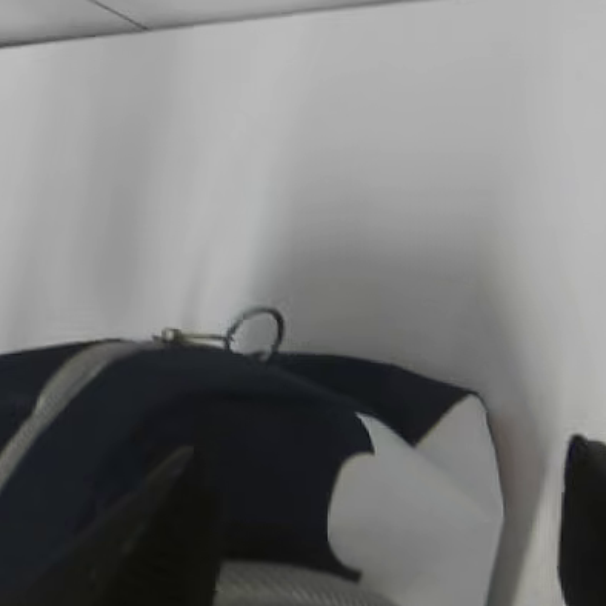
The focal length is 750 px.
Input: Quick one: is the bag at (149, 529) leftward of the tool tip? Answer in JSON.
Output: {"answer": true}
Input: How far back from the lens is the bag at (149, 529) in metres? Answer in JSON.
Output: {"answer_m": 0.092}
